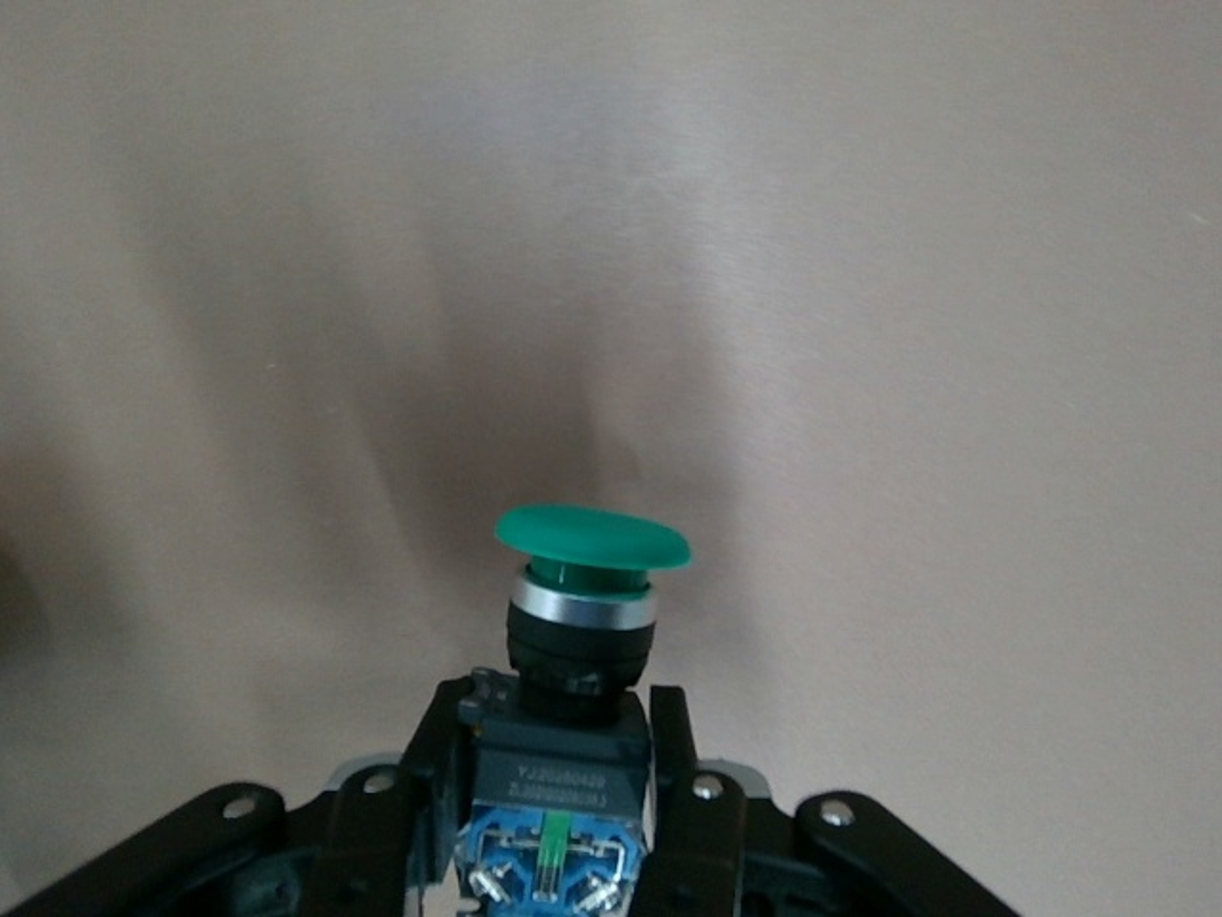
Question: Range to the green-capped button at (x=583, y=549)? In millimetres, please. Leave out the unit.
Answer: 140

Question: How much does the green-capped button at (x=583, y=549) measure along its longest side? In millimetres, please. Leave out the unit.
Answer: 38

